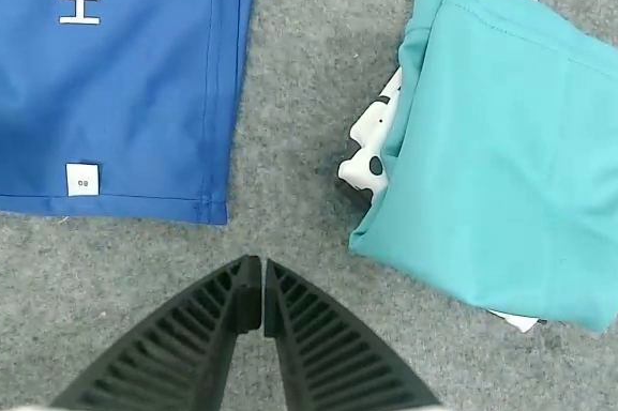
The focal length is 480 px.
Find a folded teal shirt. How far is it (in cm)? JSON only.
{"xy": [497, 149], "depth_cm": 25.0}
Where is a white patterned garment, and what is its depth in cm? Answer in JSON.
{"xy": [374, 138], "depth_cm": 25.6}
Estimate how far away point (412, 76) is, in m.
0.258
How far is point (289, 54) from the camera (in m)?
0.285
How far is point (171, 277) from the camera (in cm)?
25.8
